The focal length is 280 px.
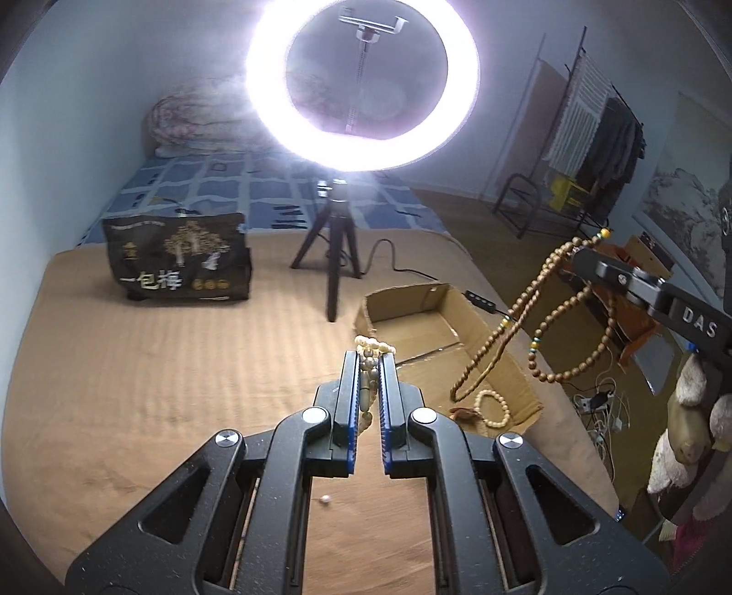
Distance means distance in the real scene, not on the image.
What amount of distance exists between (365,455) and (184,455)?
0.21m

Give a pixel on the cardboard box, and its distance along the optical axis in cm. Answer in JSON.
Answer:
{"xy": [412, 302], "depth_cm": 44.6}

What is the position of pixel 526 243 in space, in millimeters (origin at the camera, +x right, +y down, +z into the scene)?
(1104, -315, 1708)

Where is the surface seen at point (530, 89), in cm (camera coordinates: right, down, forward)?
(124.0, -151.1, 145.5)

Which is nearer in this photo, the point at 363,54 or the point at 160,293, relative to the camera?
the point at 363,54

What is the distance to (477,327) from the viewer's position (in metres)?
0.41

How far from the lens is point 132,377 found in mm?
261

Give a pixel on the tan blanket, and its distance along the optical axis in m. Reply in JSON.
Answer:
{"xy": [160, 366], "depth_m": 0.289}

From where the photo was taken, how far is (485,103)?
1.52 metres

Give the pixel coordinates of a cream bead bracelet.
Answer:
(492, 408)

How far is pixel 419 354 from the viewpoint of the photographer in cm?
40.4

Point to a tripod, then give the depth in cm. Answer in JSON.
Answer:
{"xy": [334, 243], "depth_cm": 39.1}

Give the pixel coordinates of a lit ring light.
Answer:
(362, 83)

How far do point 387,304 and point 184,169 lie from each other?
83.3cm

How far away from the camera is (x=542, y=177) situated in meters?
1.85

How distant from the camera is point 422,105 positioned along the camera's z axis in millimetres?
273

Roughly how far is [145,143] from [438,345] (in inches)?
46.48

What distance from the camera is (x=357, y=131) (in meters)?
0.30

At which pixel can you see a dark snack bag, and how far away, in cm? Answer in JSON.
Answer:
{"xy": [179, 256], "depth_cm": 33.3}

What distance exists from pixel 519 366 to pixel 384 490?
24.6cm

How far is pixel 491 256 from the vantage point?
1.43m

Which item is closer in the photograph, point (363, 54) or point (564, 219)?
point (363, 54)

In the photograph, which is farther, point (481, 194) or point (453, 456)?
point (481, 194)
